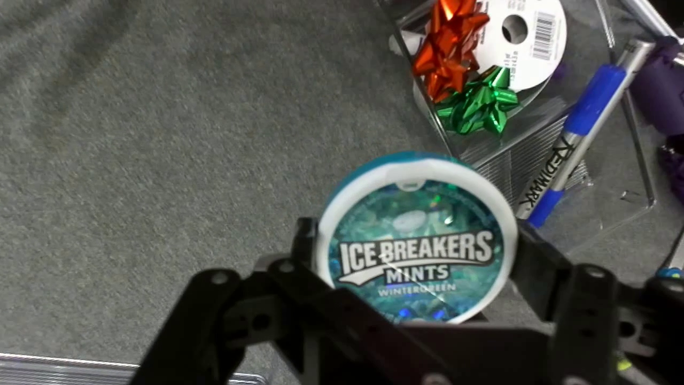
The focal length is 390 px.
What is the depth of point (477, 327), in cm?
9.7
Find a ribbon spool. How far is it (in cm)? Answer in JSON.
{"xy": [539, 48], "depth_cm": 27.6}
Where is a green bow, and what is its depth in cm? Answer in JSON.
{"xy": [483, 101], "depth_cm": 26.3}
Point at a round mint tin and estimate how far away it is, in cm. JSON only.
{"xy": [417, 213], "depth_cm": 14.7}
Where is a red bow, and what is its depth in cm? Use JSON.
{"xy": [448, 51], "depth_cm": 24.0}
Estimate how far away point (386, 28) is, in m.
0.284
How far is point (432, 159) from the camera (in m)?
0.140
